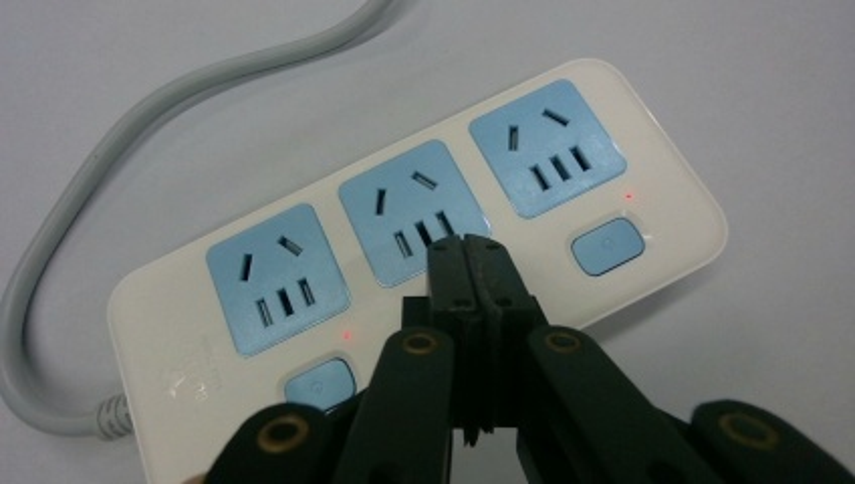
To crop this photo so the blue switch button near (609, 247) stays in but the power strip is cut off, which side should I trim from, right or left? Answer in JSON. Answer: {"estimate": "left"}
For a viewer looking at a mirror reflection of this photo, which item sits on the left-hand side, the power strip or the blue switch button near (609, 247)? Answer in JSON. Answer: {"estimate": "the blue switch button"}
